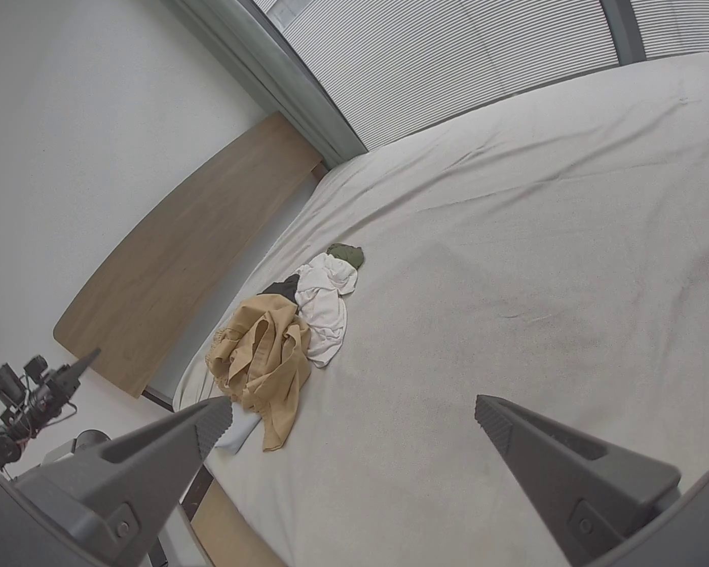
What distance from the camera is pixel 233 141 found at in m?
1.101

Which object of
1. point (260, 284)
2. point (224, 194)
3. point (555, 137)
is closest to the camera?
point (555, 137)

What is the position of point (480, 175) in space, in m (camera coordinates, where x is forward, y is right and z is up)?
(0.582, 0.315, 0.266)

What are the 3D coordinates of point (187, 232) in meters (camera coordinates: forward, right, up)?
(0.944, -0.680, 0.199)

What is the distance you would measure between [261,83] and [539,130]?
1328mm

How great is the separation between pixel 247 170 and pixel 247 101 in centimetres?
50.5

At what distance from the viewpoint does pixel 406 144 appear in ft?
3.438

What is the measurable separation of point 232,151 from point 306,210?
468 mm

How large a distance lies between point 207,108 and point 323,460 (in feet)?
4.997

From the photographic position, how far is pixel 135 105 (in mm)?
791

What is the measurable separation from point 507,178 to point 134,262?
1212mm

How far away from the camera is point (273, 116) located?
1262 millimetres

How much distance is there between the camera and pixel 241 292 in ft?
3.282

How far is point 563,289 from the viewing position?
0.306 metres

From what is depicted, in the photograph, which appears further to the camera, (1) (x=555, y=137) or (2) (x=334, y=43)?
(2) (x=334, y=43)

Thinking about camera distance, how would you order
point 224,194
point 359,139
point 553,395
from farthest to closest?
1. point 359,139
2. point 224,194
3. point 553,395

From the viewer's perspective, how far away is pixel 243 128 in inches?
47.71

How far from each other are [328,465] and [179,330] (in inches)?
32.79

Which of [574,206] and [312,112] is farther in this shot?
[312,112]

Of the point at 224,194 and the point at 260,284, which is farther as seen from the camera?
the point at 224,194

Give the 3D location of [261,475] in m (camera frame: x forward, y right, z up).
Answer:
(0.405, -0.168, -0.352)

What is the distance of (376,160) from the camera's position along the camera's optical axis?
1.124m

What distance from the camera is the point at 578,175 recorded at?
1.279 ft
